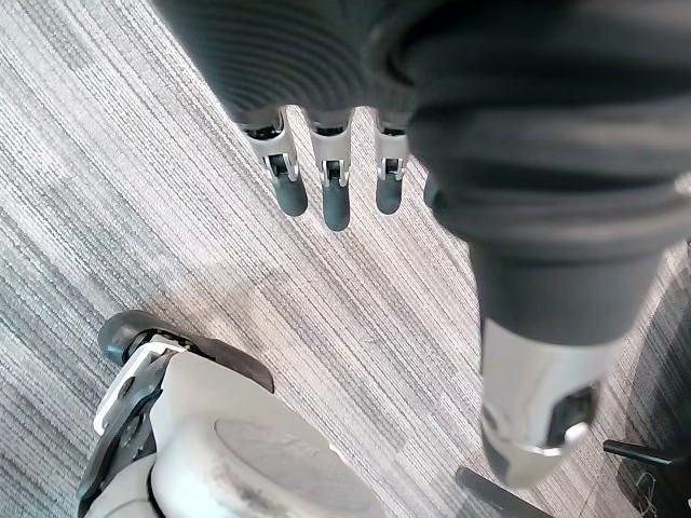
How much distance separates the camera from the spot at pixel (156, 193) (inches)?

15.4 inches

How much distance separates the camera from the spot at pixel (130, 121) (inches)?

15.1 inches

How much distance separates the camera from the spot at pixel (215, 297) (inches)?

15.9 inches

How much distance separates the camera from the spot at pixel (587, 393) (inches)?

2.4 inches

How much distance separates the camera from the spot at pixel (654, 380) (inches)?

27.6 inches

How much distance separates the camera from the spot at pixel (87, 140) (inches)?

14.6 inches

